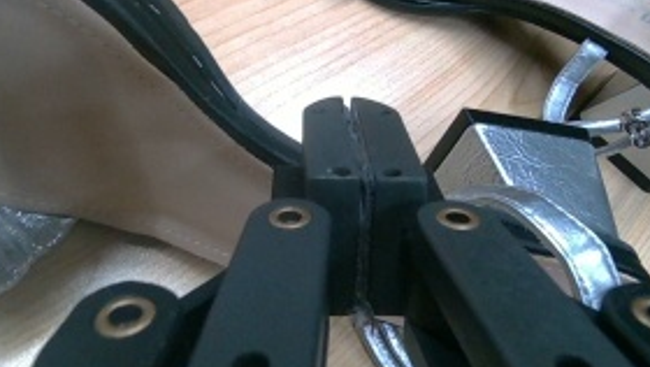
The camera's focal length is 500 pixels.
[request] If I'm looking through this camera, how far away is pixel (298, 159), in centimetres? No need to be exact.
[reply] 10 cm
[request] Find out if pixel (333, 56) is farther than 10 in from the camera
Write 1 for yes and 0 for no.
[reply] 0
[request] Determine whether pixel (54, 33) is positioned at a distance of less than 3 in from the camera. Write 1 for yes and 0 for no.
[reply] 0
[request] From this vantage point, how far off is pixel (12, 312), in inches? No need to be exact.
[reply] 5 in
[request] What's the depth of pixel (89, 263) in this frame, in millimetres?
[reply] 147 mm
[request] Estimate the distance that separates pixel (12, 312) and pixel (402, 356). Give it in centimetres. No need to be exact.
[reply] 11 cm
